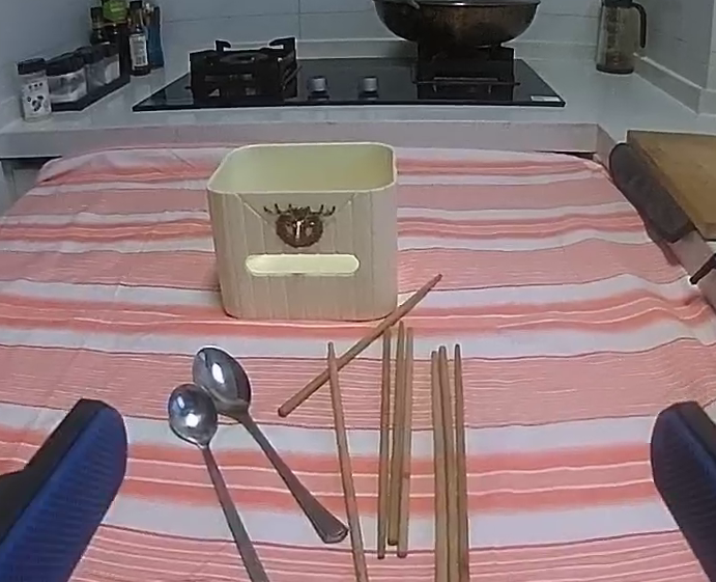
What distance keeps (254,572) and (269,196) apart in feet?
0.962

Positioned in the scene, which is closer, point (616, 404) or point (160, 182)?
point (616, 404)

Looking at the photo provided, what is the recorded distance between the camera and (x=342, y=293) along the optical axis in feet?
1.815

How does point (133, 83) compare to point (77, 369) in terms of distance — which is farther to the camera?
point (133, 83)

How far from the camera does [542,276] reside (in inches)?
24.12

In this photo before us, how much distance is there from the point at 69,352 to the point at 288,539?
11.30 inches

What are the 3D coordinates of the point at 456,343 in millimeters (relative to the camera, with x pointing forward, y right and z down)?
(529, 82, 45)

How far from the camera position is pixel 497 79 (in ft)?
3.613

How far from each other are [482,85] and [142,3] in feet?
2.656

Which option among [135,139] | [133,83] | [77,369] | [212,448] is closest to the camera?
[212,448]

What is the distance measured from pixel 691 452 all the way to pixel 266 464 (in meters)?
0.354

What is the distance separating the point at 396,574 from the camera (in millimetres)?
336

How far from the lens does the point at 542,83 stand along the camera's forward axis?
3.640ft

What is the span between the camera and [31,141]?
0.983 meters

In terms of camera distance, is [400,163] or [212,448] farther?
[400,163]

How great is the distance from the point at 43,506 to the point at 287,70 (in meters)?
1.215

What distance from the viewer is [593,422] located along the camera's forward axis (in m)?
0.434

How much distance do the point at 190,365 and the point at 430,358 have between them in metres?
0.198

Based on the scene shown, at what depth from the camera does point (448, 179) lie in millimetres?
847

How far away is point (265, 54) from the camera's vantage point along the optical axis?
1.188m

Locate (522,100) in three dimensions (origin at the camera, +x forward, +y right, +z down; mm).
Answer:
(1018, 279, -319)

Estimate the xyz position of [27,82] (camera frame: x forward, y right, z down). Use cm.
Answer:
(99.5, -60.3, -35.7)

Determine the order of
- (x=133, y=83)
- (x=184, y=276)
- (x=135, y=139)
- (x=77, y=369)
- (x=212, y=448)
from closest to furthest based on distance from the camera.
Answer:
1. (x=212, y=448)
2. (x=77, y=369)
3. (x=184, y=276)
4. (x=135, y=139)
5. (x=133, y=83)
